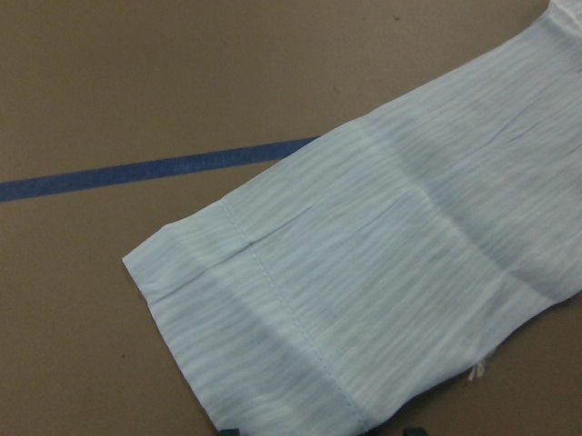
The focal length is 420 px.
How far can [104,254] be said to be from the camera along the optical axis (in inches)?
7.01

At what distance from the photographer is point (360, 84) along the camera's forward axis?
231mm

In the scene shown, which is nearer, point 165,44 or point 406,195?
point 406,195

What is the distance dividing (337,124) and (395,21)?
3.45 inches

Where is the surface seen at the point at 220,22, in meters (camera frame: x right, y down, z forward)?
(-0.040, -0.113, 0.240)

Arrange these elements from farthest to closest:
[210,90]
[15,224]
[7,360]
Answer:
[210,90] → [15,224] → [7,360]

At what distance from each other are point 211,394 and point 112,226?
8.3cm

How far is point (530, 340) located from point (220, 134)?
0.552 ft

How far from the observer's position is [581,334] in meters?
0.18

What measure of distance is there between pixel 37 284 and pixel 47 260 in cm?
1.1

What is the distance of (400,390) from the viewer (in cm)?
16.4

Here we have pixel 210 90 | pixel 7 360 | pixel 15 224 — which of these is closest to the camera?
pixel 7 360

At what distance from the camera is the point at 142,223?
186 mm

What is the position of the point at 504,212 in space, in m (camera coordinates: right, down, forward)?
(0.102, -0.004, 0.203)

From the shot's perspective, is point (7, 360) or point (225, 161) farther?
point (225, 161)

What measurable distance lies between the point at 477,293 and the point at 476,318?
0.036 feet

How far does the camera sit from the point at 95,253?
0.18 meters

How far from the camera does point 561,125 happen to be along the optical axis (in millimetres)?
230

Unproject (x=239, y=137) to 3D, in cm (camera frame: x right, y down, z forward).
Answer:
(-2.6, -4.1, 20.9)

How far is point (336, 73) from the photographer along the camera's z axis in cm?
23.3

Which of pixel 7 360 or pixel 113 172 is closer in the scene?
pixel 7 360

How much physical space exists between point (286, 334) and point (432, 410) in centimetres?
6.4

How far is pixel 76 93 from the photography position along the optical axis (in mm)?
211
